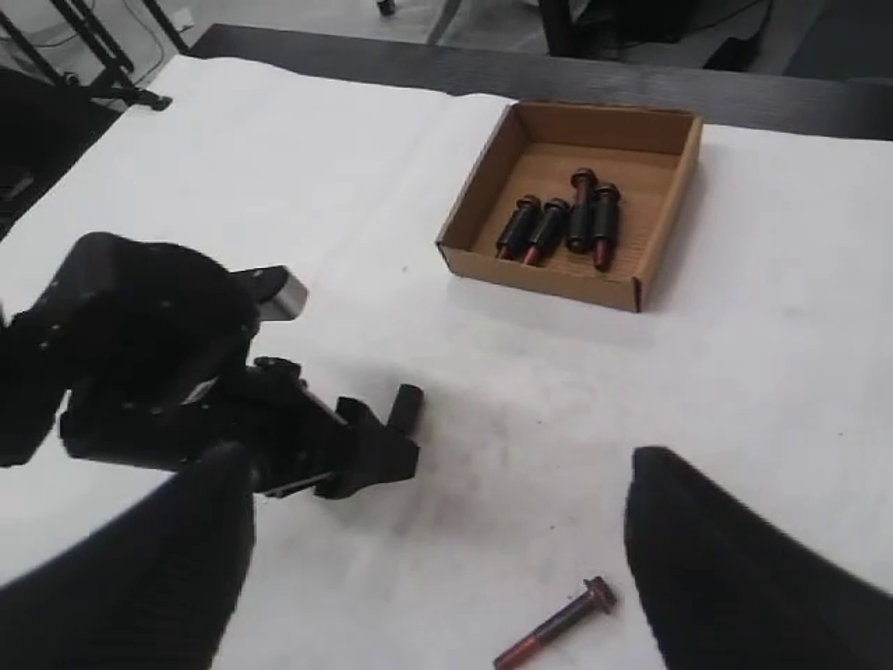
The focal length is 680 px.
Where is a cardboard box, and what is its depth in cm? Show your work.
Pixel: (643, 150)
Endpoints: (472, 173), (676, 215)
Span in the image = sqrt((676 - 472)^2 + (215 - 173)^2) = 208 px
Real span ≈ 15.9 cm
Distance from the camera = focal length * real span / span in the image = 680 * 15.9 / 208 = 52.0 cm
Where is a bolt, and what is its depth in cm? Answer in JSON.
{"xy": [600, 599], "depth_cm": 36.7}
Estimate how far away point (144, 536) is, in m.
0.08
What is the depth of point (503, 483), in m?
0.43
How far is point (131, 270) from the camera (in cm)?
29.1
